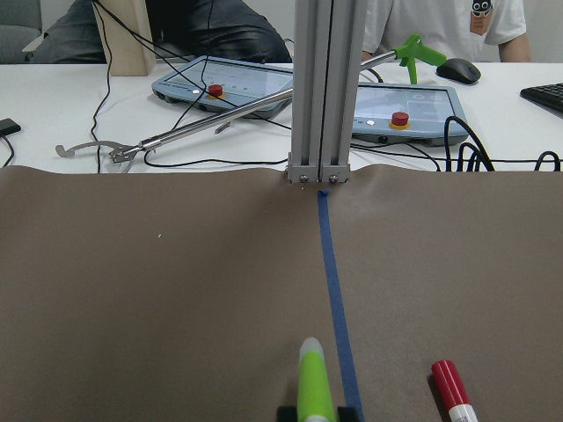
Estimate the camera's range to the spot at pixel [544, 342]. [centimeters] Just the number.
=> 30.3
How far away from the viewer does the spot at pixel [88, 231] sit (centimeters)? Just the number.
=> 39.8
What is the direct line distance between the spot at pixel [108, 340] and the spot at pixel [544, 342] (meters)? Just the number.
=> 0.326
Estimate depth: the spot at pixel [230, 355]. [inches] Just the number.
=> 11.5
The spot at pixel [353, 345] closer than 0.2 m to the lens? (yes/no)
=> no
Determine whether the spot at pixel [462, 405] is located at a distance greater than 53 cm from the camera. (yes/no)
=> no
